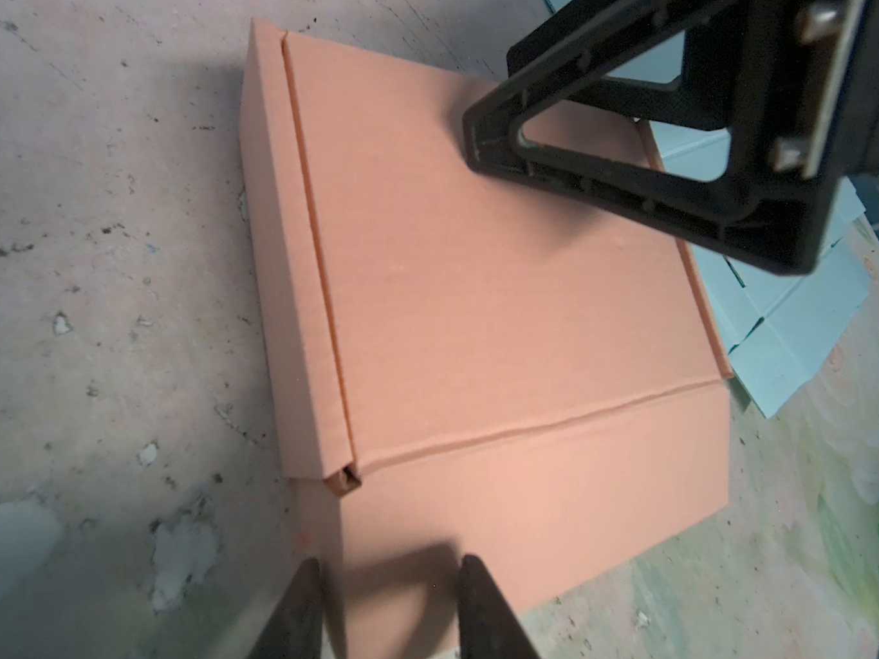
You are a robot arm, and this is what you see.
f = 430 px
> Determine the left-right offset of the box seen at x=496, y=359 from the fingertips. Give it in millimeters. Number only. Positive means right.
29
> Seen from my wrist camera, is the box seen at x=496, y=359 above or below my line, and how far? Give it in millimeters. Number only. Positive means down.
-31
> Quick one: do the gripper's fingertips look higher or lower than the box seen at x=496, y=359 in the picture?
lower
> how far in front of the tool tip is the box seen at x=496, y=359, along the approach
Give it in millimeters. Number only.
33
